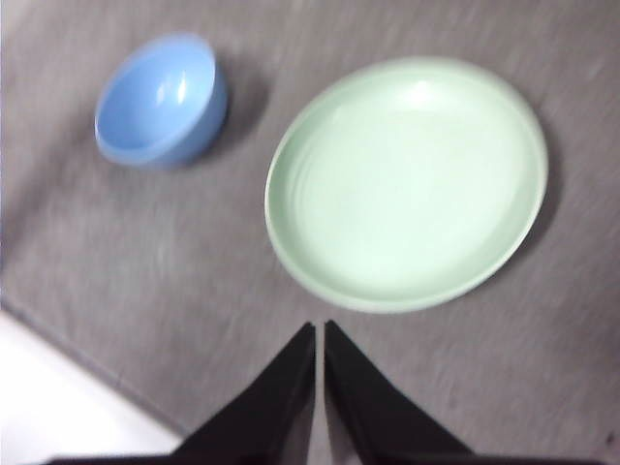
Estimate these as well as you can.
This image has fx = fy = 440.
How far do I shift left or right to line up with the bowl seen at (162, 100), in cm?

16.5 centimetres left

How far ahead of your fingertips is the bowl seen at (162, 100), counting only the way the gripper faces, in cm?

38.1 centimetres

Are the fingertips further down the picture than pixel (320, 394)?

no

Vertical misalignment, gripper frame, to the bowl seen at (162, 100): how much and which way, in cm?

3.3 centimetres up

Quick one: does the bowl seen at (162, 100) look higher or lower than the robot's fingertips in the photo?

higher

